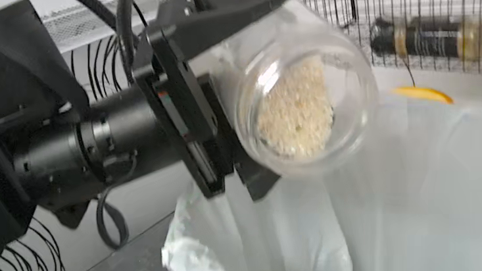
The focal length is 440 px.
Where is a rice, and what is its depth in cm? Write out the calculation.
Position in the image: (295, 117)
Endpoints: (285, 70), (303, 158)
Apparent size = √((303 − 285)² + (158 − 70)²) = 90 px
Physical size ≈ 4.8 cm
Depth = focal length × physical size / apparent size = 440 × 4.8 / 90 = 23.5 cm
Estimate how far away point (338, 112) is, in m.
0.254
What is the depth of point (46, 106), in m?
0.258
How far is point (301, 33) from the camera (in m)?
0.243
